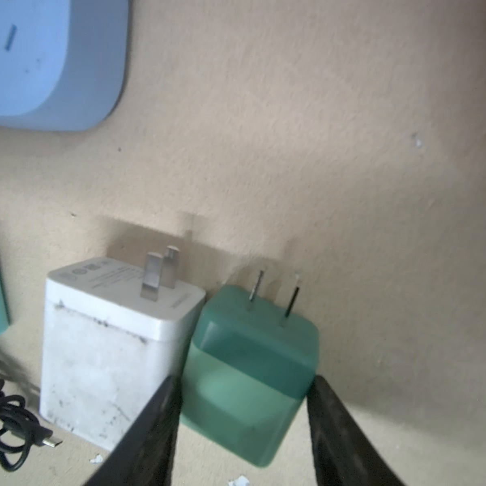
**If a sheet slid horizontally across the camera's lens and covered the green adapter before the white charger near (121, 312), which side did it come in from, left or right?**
right

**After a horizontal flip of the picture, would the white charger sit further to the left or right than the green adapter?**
right

